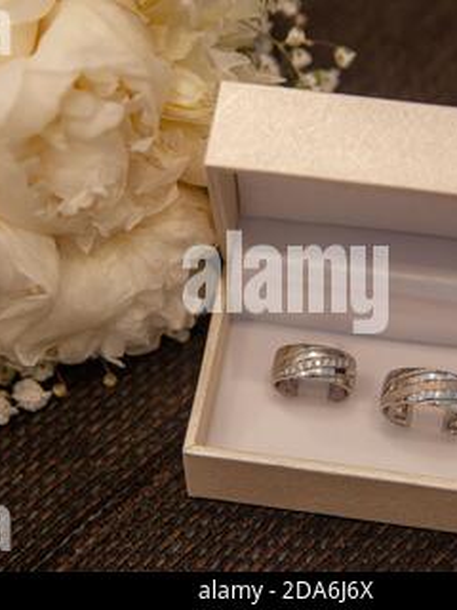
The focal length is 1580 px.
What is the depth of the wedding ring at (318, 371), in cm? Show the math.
Edge pixels: (271, 367), (355, 376)
Real size: about 2.2 cm
Size in pixels = sqrt((355 - 271)^2 + (376 - 367)^2) = 84 px
Depth = focal length * real size / size in pixels = 1580 * 2.2 / 84 = 41.4 cm
